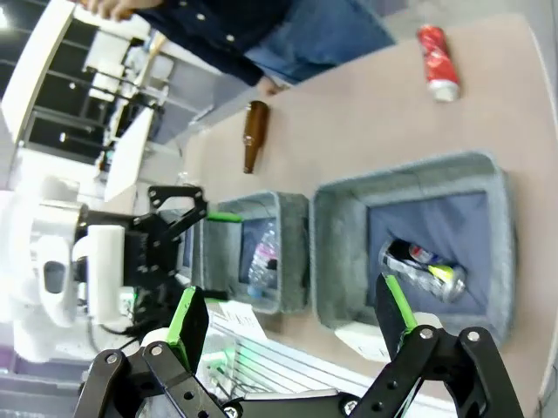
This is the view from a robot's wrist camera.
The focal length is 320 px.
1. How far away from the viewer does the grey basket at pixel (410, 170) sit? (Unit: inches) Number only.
14.9
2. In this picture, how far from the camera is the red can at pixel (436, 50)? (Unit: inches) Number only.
16.2
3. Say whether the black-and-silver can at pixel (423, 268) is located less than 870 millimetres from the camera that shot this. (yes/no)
yes
